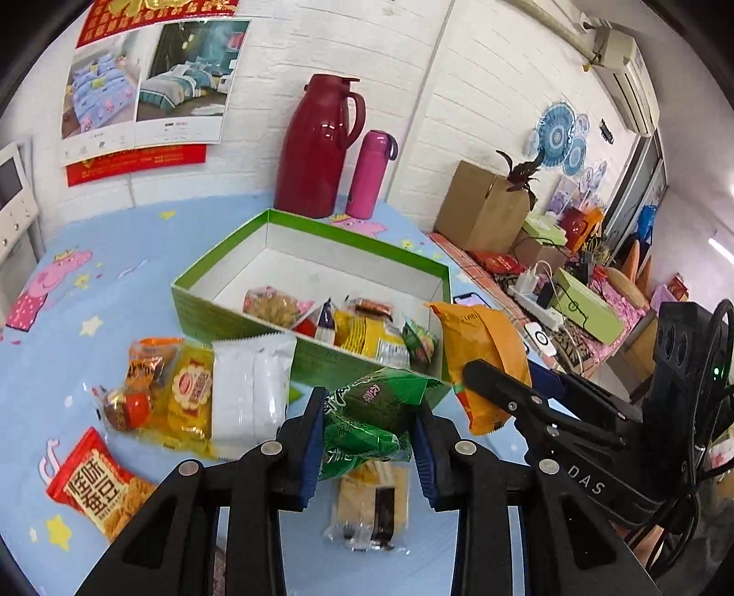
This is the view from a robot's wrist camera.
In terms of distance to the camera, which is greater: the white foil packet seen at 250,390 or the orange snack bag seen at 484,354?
The white foil packet.

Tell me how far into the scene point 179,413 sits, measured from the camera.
17.6cm.

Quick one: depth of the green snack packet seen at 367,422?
10.0cm.

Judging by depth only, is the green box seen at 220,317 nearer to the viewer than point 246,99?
Yes.

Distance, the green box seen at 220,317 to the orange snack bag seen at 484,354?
21.4cm.

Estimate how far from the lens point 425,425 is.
9.1cm.

